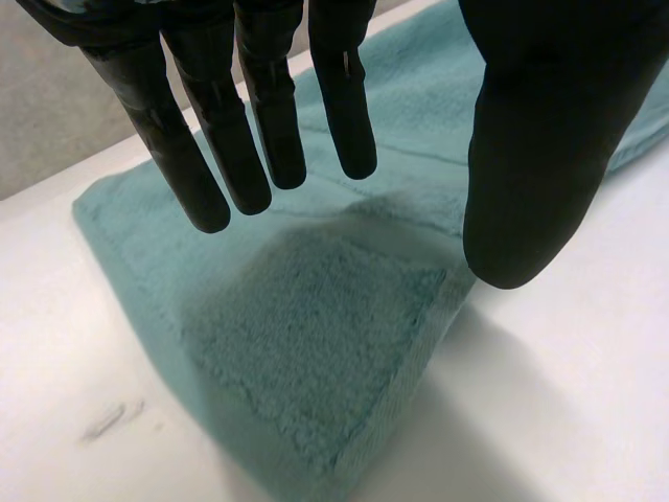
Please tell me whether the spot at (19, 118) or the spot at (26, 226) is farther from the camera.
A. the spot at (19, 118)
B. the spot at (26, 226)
A. the spot at (19, 118)
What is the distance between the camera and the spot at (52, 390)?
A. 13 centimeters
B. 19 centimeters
B. 19 centimeters
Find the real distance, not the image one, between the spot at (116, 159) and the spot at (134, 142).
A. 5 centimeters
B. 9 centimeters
A. 5 centimeters
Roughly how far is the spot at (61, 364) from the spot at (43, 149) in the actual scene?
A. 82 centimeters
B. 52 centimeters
B. 52 centimeters
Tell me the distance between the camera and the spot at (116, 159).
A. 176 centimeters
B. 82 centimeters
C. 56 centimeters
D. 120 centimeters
C. 56 centimeters
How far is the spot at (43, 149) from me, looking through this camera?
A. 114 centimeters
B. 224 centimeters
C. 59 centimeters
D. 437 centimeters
C. 59 centimeters
